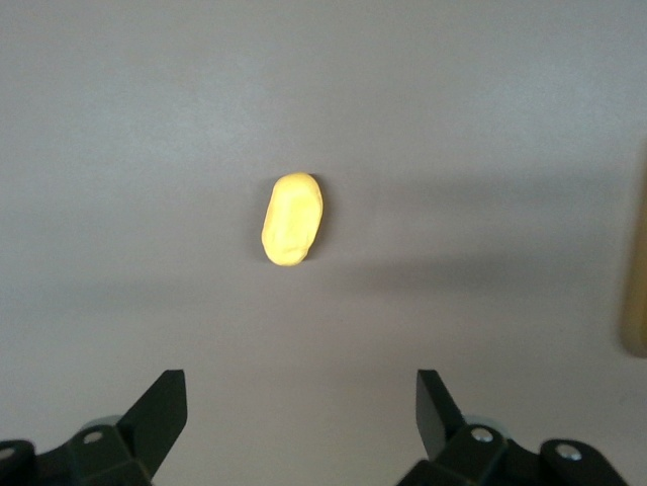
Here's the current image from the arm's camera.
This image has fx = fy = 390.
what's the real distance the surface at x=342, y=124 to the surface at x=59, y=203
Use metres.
0.317 m.
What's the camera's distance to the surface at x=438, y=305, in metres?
0.426 m.
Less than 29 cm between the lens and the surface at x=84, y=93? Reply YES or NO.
NO.
